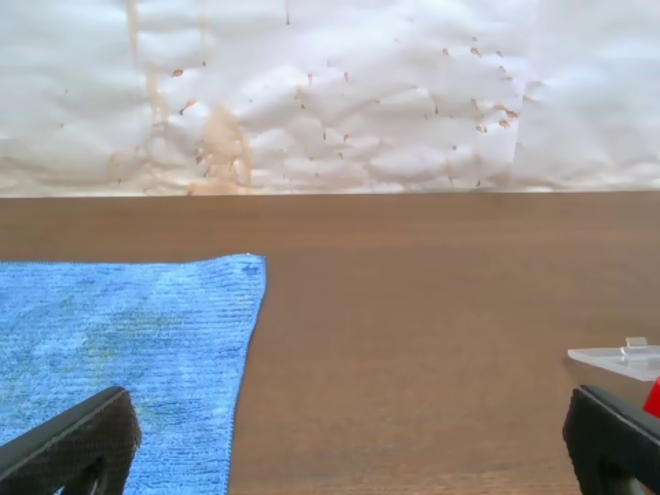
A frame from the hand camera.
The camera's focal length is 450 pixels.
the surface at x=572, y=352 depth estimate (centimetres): 34.4
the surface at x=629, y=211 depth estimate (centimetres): 56.5
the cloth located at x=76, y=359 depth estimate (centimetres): 33.9
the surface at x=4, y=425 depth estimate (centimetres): 28.7
